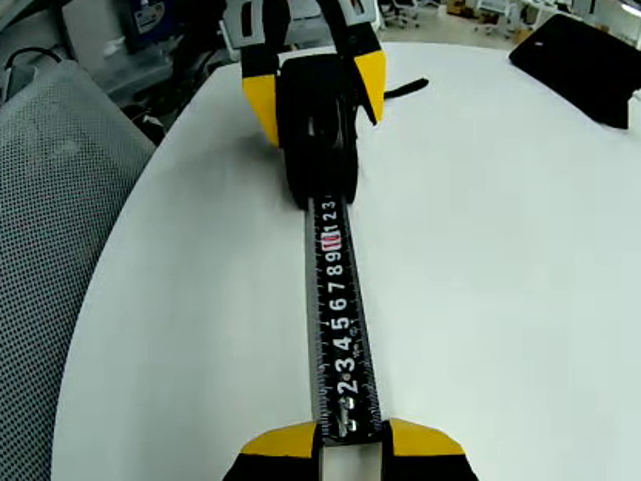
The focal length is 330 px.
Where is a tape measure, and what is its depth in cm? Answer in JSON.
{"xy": [347, 403], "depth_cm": 12.1}
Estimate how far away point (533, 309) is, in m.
0.153
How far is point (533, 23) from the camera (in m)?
2.657
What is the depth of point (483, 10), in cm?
298.8
